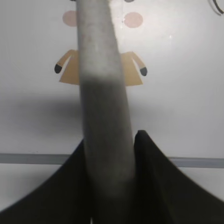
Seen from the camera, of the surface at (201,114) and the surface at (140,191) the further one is the surface at (201,114).
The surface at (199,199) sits 6 centimetres from the camera.
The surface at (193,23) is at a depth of 16 centimetres.
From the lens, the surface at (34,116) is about 18 centimetres away.
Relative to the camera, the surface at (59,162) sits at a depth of 19 centimetres.
